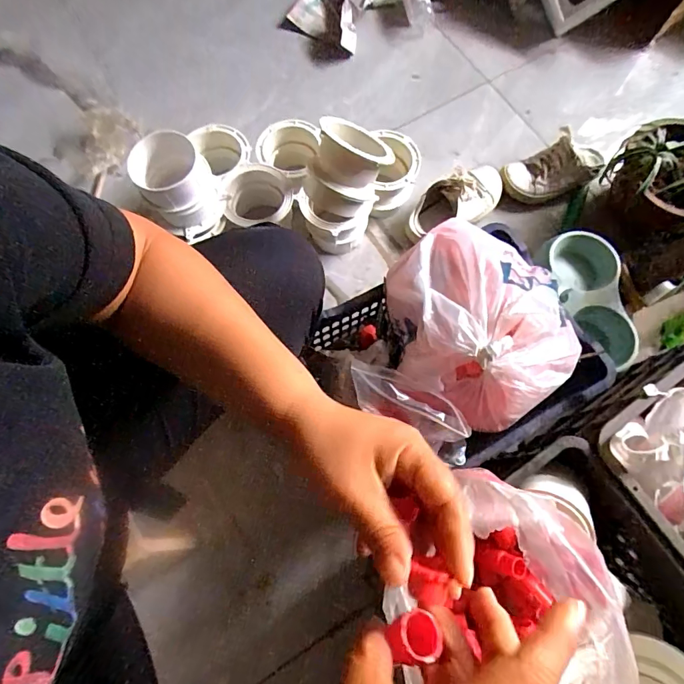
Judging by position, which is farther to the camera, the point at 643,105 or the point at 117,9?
the point at 643,105

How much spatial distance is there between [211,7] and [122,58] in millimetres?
267

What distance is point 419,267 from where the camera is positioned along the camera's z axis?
1.961 feet

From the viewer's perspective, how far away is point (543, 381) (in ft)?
1.766

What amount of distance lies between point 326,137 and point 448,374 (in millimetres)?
434

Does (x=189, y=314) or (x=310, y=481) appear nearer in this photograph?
(x=189, y=314)

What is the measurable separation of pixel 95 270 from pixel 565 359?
1.753 feet

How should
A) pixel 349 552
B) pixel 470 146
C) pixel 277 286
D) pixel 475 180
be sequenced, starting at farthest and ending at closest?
pixel 470 146, pixel 475 180, pixel 349 552, pixel 277 286

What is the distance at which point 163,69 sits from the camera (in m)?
1.002

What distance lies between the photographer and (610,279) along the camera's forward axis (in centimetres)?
84.9

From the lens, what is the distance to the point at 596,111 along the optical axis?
3.959 ft

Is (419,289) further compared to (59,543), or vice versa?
(419,289)

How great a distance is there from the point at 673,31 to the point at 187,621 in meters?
1.877

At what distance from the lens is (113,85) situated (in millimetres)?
1079

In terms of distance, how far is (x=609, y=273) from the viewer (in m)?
0.848

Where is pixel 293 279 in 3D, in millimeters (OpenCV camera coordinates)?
(-51, -65, 448)

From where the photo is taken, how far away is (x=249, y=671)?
67.2 cm

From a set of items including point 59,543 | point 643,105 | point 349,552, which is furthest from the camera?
point 643,105

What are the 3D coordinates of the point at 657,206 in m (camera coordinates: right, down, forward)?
(0.622, -0.268, 0.847)

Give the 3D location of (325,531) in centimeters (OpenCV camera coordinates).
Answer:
(-3.1, 34.2, 77.4)

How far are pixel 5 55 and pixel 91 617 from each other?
4.100 ft

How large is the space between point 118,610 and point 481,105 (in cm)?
114.8

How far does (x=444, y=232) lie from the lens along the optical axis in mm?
643
